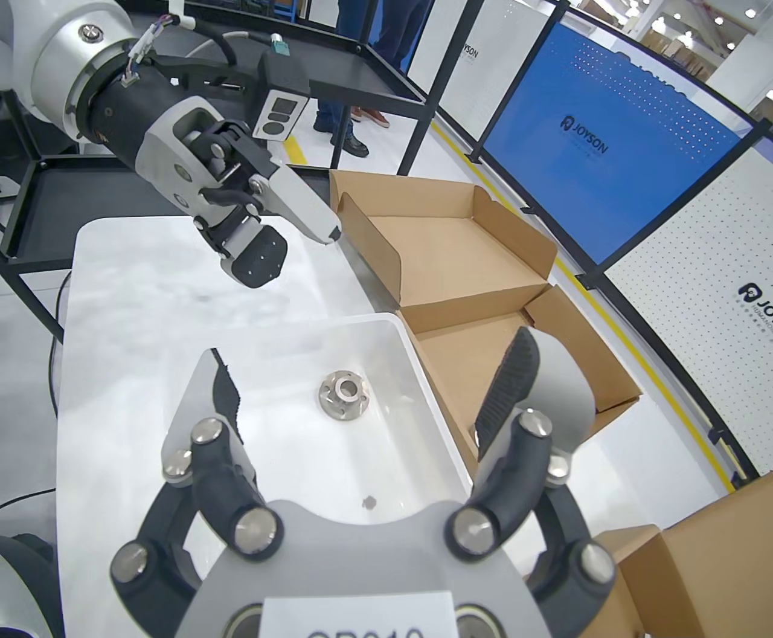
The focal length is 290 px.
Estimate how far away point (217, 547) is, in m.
0.221
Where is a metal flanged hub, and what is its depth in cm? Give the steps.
Location: (343, 395)
Edges: (335, 372), (350, 420)
Span in the image = sqrt((350 - 335)^2 + (420 - 372)^2) = 50 px
True span: about 5.5 cm
Depth = focal length * true span / span in the image = 290 * 5.5 / 50 = 31.9 cm
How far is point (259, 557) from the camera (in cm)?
5.1
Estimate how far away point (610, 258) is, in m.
1.816
